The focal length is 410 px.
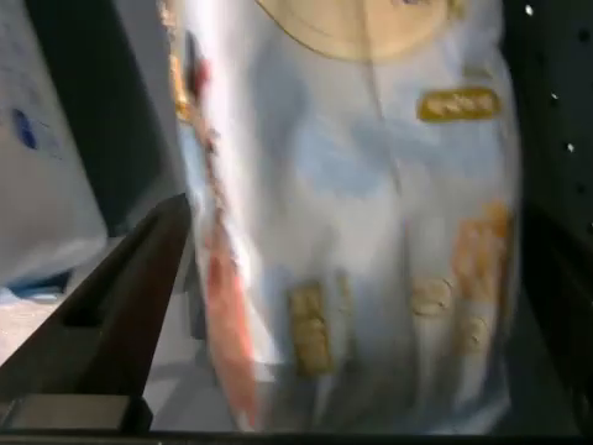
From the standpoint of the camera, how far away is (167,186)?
0.533 ft

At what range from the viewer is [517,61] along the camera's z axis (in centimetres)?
21.2

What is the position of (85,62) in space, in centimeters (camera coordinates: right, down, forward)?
(-8.0, -6.1, 15.7)

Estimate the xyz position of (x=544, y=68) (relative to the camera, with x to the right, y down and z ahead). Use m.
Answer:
(0.128, -0.080, 0.205)

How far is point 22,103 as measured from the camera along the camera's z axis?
100 mm

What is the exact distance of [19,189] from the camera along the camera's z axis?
3.68 inches

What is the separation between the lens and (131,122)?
6.31 inches

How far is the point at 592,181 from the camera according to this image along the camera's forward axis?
0.209 metres

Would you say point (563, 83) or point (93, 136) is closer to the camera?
point (93, 136)

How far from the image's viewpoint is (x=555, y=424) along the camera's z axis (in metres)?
0.235

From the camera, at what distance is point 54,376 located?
7.0 centimetres

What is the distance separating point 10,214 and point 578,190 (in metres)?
0.252

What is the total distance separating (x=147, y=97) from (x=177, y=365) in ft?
0.348

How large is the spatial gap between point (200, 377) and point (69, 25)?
0.145 meters

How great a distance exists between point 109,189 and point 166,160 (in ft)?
0.079

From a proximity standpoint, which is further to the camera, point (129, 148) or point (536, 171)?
point (536, 171)

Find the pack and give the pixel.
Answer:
(350, 186)

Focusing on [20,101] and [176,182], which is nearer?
[20,101]
